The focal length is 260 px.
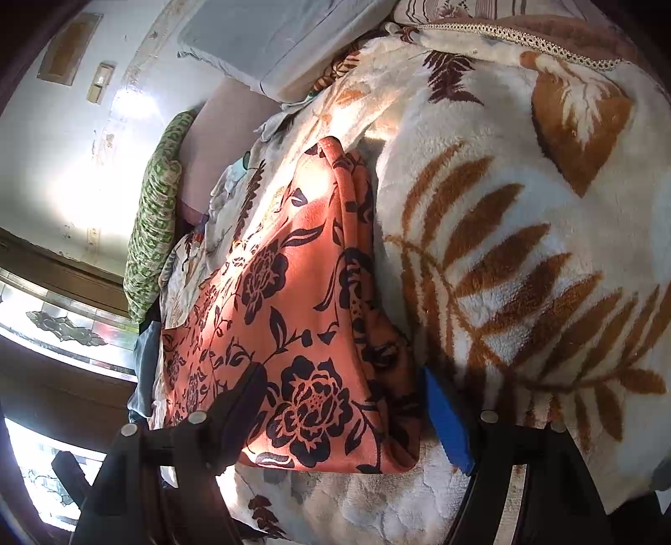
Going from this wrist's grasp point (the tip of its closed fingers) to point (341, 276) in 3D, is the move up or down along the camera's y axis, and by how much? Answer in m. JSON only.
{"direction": "up", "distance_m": 0.046}

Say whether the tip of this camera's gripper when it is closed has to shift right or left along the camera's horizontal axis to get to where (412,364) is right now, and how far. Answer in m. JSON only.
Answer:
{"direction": "right", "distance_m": 0.034}

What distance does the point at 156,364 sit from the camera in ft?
2.225

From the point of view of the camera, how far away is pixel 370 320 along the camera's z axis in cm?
13.0

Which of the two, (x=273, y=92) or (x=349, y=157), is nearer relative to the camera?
(x=349, y=157)

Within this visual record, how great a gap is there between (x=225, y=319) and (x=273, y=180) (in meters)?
0.237

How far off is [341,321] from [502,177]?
101mm

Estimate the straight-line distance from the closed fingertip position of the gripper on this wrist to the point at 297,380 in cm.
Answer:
4.8

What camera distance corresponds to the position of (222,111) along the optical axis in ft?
1.528

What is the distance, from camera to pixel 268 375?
0.177 metres

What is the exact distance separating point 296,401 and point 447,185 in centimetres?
15.0

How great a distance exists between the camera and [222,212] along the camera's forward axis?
53.8cm

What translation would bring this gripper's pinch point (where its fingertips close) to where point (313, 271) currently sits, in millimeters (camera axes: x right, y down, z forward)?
(-19, -52, 44)

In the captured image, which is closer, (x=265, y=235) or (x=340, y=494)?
(x=340, y=494)

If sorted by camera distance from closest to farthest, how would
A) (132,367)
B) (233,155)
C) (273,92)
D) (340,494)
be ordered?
(340,494) < (273,92) < (233,155) < (132,367)

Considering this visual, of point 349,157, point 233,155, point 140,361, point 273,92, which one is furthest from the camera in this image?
point 140,361

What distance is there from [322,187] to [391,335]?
0.131m

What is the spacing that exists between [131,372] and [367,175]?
151.3 centimetres

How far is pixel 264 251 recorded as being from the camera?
23.0 centimetres

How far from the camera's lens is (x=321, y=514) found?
136 millimetres

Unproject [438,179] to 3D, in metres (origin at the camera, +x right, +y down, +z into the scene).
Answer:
(0.043, -0.051, 0.100)

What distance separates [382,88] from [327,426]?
1.126 feet

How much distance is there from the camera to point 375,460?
98 mm

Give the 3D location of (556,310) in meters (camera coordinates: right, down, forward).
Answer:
(0.085, 0.006, 0.075)

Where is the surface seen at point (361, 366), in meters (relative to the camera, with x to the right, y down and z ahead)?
(0.010, 0.032, 0.114)

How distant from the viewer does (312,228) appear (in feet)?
0.613

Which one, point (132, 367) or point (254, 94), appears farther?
point (132, 367)
